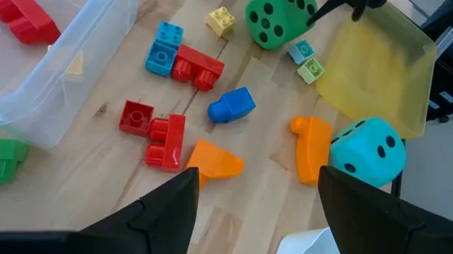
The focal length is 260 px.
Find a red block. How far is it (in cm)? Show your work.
Pixel: (13, 5)
Opposite edges: (10, 28), (37, 3)
Size in pixels = √((37 - 10)² + (28 - 3)²) = 37 px
Physical size ≈ 3.8 cm
Depth = focal length × physical size / size in pixels = 260 × 3.8 / 37 = 26.7 cm
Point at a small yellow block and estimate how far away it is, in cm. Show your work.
Pixel: (220, 18)
Opposite edges: (213, 12), (229, 29)
Size in pixels = √((229 - 213)² + (29 - 12)²) = 23 px
Physical size ≈ 3.5 cm
Depth = focal length × physical size / size in pixels = 260 × 3.5 / 23 = 39.6 cm
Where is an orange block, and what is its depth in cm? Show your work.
Pixel: (312, 129)
Opposite edges: (311, 117), (311, 185)
Size in pixels = 185 - 117 = 68 px
Physical size ≈ 9.7 cm
Depth = focal length × physical size / size in pixels = 260 × 9.7 / 68 = 37.1 cm
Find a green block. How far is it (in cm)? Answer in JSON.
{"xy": [310, 72], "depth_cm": 42.8}
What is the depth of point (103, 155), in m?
0.286
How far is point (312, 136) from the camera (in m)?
0.369
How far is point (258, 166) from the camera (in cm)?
35.6
